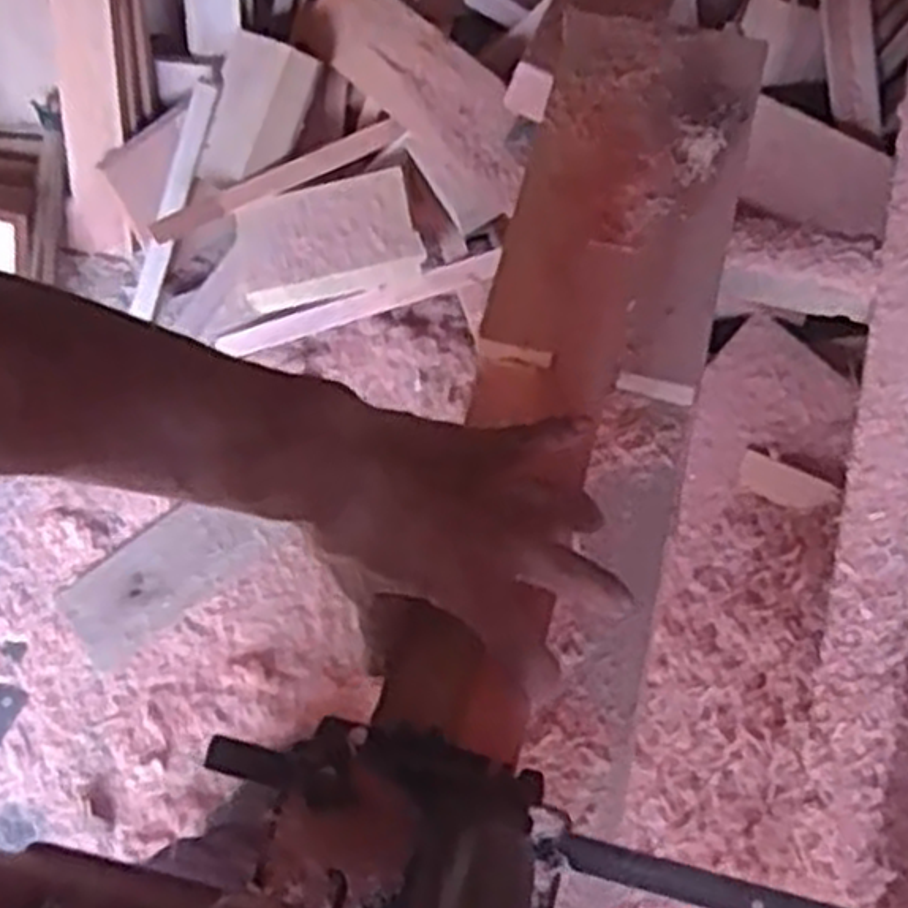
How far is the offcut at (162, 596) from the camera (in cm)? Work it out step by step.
Edge pixels: (84, 654), (256, 522)
Physical size ≈ 25.3 cm
Size in pixels = sqrt((256 - 84)^2 + (654 - 522)^2) = 217 px
Focal length ≈ 1170 px
Distance from the camera = focal length * physical size / size in pixels = 1170 * 25.3 / 217 = 136.4 cm
